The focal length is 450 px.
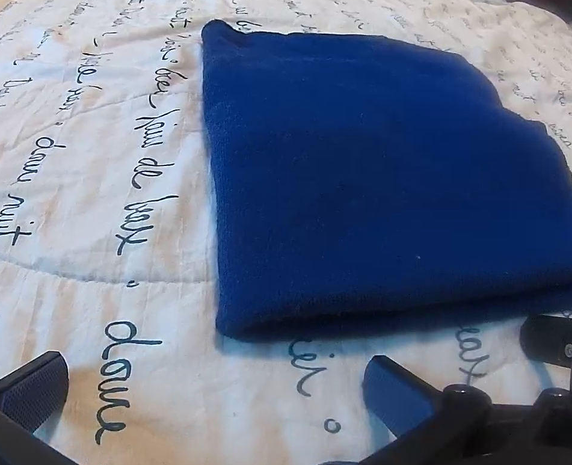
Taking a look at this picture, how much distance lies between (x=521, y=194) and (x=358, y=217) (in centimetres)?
9.9

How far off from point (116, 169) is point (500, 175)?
0.203 meters

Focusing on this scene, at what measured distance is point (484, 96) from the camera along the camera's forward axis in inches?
10.56

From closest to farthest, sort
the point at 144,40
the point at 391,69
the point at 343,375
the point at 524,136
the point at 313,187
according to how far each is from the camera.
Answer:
the point at 343,375
the point at 313,187
the point at 524,136
the point at 391,69
the point at 144,40

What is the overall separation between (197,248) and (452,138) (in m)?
0.148

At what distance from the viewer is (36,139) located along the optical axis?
0.240 metres

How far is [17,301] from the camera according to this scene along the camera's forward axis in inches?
6.12

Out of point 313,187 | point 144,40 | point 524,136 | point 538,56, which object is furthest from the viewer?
point 538,56

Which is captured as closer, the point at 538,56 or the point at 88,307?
the point at 88,307

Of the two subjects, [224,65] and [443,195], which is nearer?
[443,195]

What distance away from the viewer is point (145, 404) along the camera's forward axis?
13.4 centimetres

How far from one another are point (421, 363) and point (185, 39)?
342 mm

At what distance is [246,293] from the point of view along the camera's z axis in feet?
0.510

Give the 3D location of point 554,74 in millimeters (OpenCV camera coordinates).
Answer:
(356, -205, 480)

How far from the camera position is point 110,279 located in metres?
0.171

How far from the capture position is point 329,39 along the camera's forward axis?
13.46 inches

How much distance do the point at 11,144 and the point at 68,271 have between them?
124mm

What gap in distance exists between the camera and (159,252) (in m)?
0.183

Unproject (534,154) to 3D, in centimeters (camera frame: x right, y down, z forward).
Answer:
(14.3, -4.5, 22.4)

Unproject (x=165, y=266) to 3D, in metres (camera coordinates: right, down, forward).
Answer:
(-0.049, 0.014, 0.178)

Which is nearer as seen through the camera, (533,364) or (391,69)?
(533,364)

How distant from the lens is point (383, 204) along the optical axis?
0.187 metres

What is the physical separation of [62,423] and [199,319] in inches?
2.51
